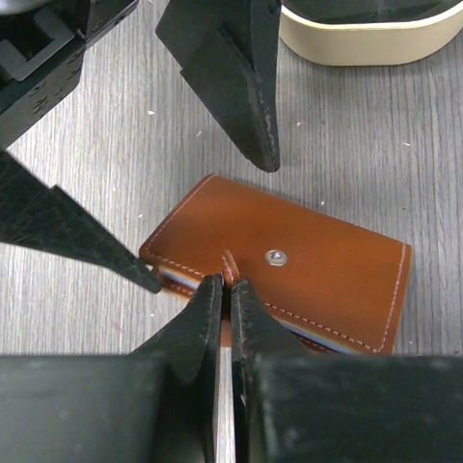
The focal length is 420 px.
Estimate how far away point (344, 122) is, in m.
0.22
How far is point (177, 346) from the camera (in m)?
0.09
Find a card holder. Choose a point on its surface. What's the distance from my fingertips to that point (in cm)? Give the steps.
Where the fingertips would meet: pixel (224, 287), depth ~ 14.9 cm
Card holder: pixel (324, 269), depth ~ 17.1 cm
Ahead = object depth - fingertip depth = 17.1 - 14.9 = 2.2 cm
Right of the fingertips ~ 4.0 cm
Down from the fingertips ~ -0.5 cm
Distance = sqrt(ahead**2 + right**2 + down**2) = sqrt(2.2**2 + 4.0**2 + (-0.5)**2) = 4.6 cm
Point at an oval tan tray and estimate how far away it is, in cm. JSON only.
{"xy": [384, 43], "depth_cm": 18.6}
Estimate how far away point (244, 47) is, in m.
0.13
